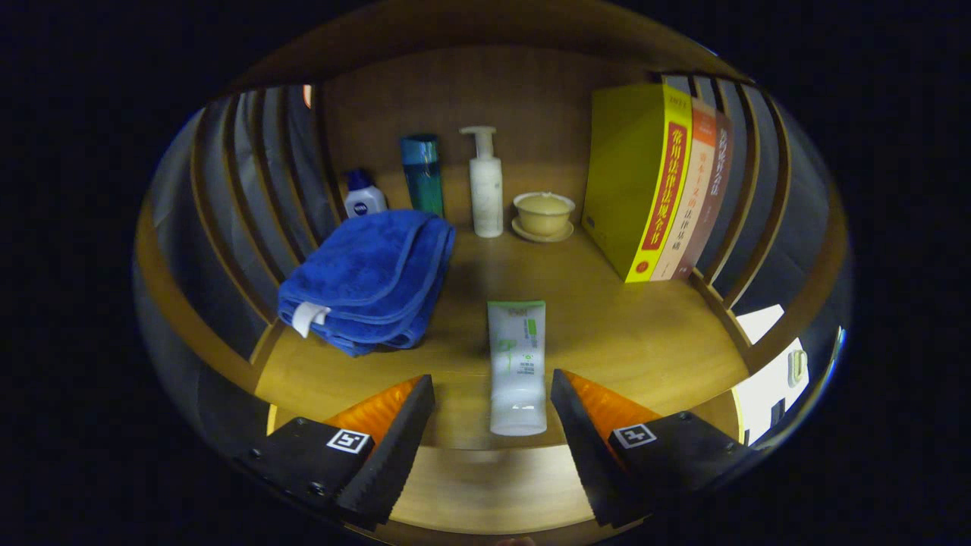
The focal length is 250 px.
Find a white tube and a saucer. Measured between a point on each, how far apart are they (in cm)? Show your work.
White tube: at (517, 317), depth ≈ 23.0 cm
Saucer: at (564, 233), depth ≈ 35.4 cm
Offset across the image ≈ 14.7 cm
Depth offset = 35.4 - 23.0 = 12.4 cm
Total distance = √(offset across the image² + depth offset²) = √(14.7² + 12.4²) = 19.2 cm
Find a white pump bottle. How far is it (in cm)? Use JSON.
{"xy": [483, 165], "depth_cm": 30.1}
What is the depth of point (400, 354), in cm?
22.0
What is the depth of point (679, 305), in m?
0.244
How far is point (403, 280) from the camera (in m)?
0.215
